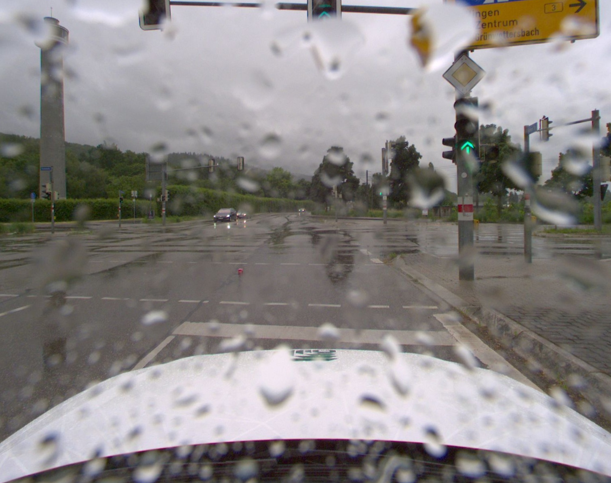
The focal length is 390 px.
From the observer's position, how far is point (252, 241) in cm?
1637

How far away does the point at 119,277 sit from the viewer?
851 centimetres

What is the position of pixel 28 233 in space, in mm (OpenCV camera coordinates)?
(-18853, -629, 26462)

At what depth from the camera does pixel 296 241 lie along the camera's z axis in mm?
16251

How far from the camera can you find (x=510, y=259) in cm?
1049

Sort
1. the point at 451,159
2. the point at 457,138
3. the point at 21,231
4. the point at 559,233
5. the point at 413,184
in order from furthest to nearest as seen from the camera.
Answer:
the point at 413,184 > the point at 21,231 > the point at 559,233 > the point at 451,159 > the point at 457,138

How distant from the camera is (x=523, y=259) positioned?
10.3m

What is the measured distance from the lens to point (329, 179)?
5303 centimetres

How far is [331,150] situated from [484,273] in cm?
4722

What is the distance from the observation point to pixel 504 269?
28.8ft

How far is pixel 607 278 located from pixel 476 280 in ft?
8.60

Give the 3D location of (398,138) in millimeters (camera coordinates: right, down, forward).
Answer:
(10723, -11898, 44629)

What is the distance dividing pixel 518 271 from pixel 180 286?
6979 mm

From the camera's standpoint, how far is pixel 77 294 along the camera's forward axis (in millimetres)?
6828

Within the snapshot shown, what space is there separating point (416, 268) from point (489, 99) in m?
3.84

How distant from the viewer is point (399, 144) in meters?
44.9

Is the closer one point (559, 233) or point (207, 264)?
point (207, 264)

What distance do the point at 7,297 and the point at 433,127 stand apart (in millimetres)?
8352

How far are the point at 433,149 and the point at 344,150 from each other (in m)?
47.3

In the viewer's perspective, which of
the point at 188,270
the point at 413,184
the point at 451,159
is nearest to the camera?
the point at 451,159

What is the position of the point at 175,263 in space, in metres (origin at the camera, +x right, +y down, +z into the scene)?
(-3.41, 0.54, 10.38)

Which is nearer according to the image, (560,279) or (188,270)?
(560,279)
